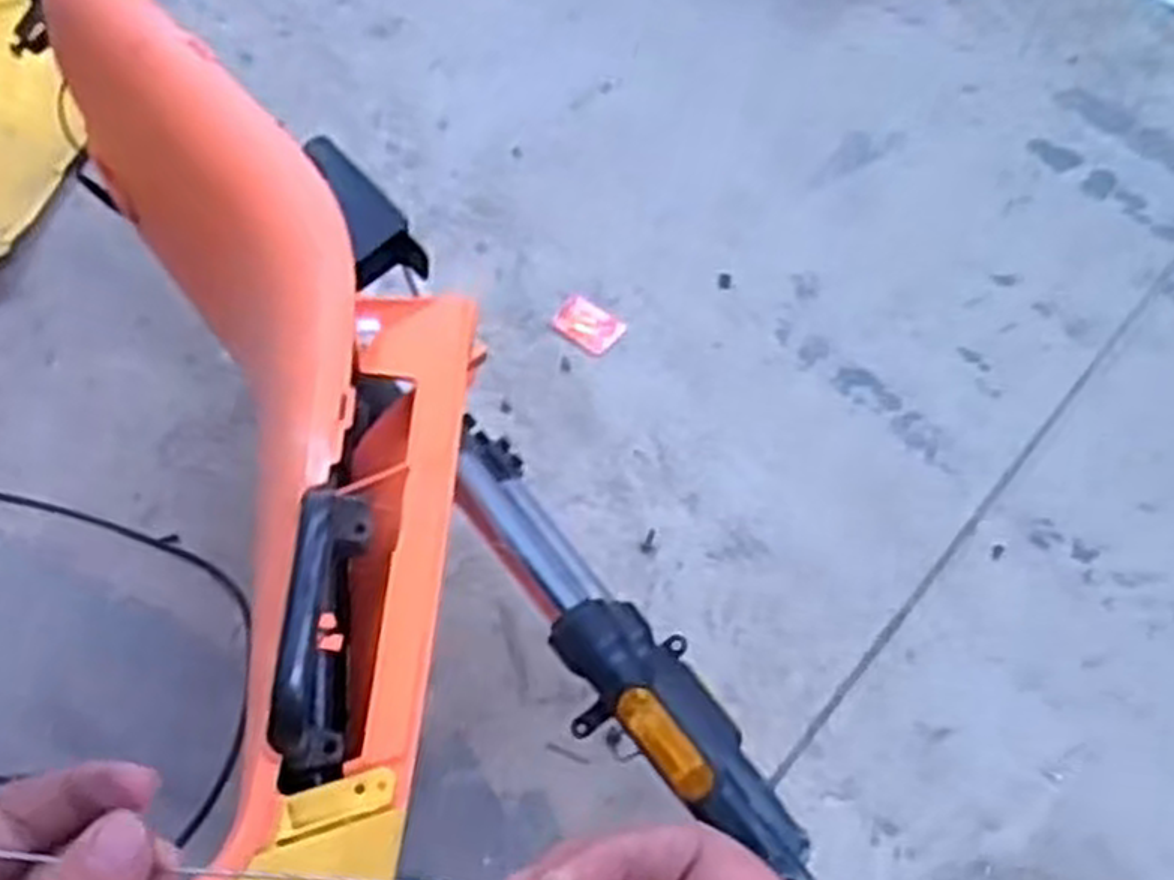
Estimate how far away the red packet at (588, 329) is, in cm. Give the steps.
Opposite edges: (560, 306), (615, 345)
True size ≈ 6.9 cm
Apparent size = √((615 − 560)² + (345 − 306)²) = 67 px
Focal length ≈ 1160 px
Depth = focal length × true size ÷ apparent size = 1160 × 6.9 ÷ 67 = 119.5 cm
